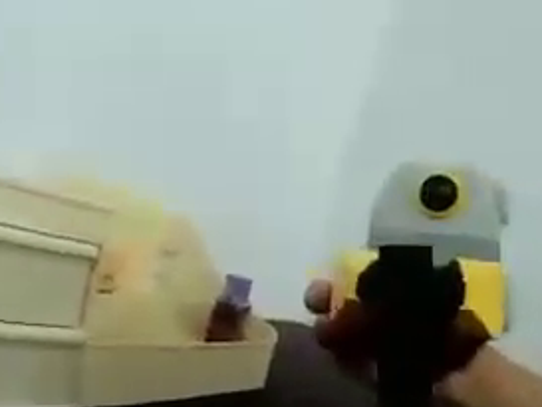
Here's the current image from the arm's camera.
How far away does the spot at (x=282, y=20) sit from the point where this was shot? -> The depth of the spot at (x=282, y=20) is 25.3 inches.
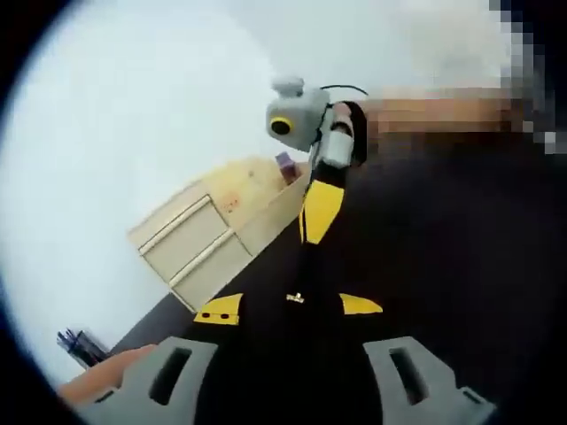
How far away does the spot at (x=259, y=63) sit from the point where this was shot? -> The depth of the spot at (x=259, y=63) is 22.9 inches.
